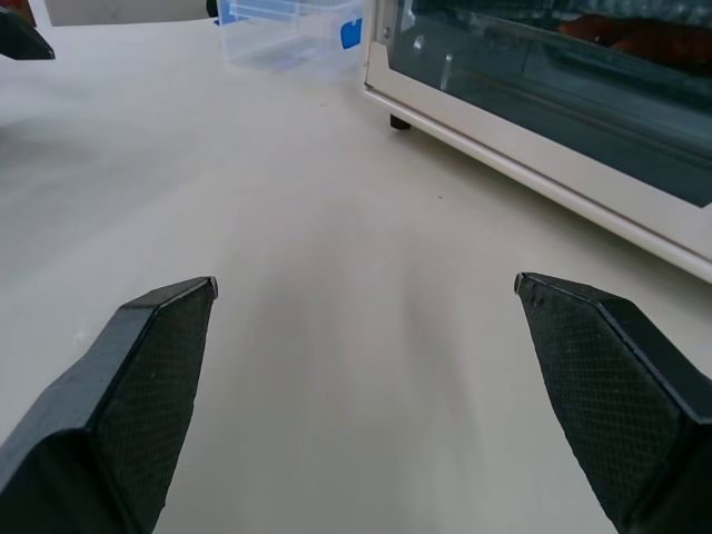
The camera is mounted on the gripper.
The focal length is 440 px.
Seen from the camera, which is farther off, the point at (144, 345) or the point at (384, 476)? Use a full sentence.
As for the point at (144, 345) and the point at (384, 476), the farther away is the point at (384, 476).

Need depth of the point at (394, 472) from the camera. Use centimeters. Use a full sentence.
The point at (394, 472) sits 13.9 cm from the camera.

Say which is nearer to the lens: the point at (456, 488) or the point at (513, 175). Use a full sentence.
Of the point at (456, 488) and the point at (513, 175), nearest the camera position is the point at (456, 488).

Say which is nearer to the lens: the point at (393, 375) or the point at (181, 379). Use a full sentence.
Of the point at (393, 375) and the point at (181, 379), the camera is closer to the point at (181, 379).

